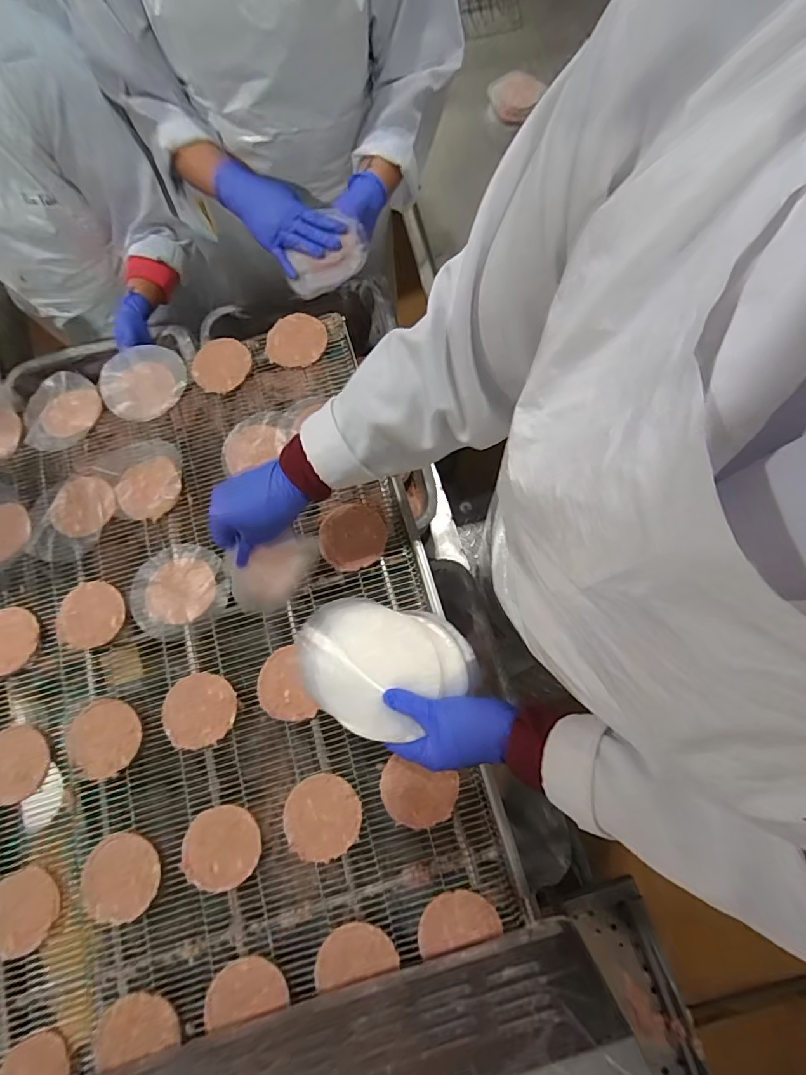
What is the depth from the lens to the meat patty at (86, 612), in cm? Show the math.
Edge pixels: (56, 616), (126, 616)
Real size parallel to the image plane ≈ 8.9 cm
Size in the image = 126 − 56 = 70 px
Focal length ≈ 470 px
Depth = focal length × real size ÷ size in the image = 470 × 8.9 ÷ 70 = 59.8 cm
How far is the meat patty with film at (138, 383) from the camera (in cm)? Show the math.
Edge pixels: (98, 383), (188, 383)
Real size parallel to the image plane ≈ 13.0 cm
Size in the image = 188 − 98 = 90 px
Depth = focal length × real size ÷ size in the image = 470 × 13.0 ÷ 90 = 67.9 cm
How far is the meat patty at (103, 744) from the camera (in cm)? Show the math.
Edge pixels: (103, 698), (103, 781)
Real size parallel to the image plane ≈ 9.9 cm
Size in the image = 781 − 698 = 83 px
Depth = focal length × real size ÷ size in the image = 470 × 9.9 ÷ 83 = 56.1 cm
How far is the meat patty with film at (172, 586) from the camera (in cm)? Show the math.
Edge pixels: (129, 593), (228, 593)
Real size parallel to the image plane ≈ 12.8 cm
Size in the image = 228 − 129 = 99 px
Depth = focal length × real size ÷ size in the image = 470 × 12.8 ÷ 99 = 60.8 cm
